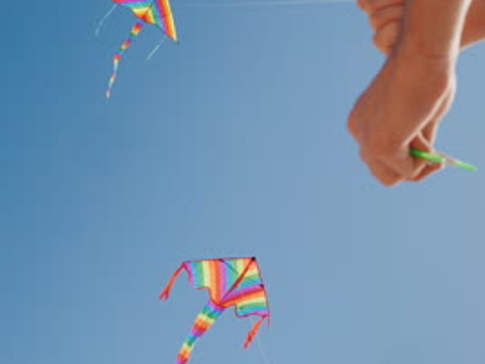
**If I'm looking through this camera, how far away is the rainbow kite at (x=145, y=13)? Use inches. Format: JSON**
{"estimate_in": 128}

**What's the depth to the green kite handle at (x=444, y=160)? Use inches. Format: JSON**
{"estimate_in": 44}

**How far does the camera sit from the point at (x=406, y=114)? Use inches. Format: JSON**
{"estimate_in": 42}

